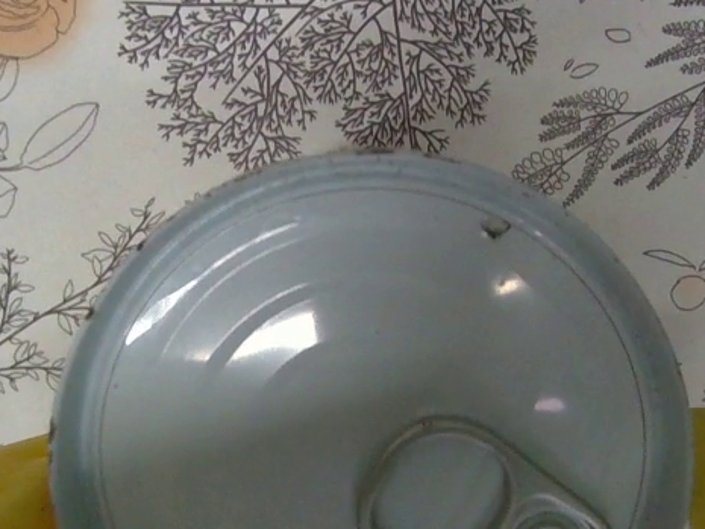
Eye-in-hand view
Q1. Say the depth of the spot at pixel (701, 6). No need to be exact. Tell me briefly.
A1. 115 millimetres.

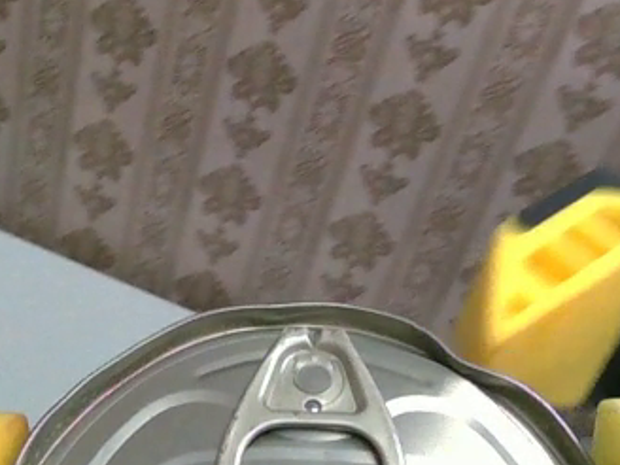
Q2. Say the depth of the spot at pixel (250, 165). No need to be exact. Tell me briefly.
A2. 736 millimetres.

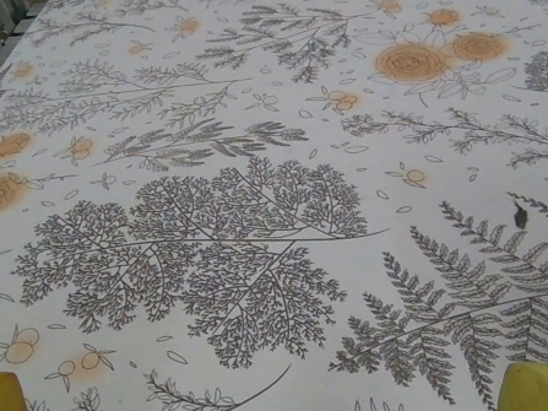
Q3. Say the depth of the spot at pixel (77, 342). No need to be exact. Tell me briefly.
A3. 180 millimetres.

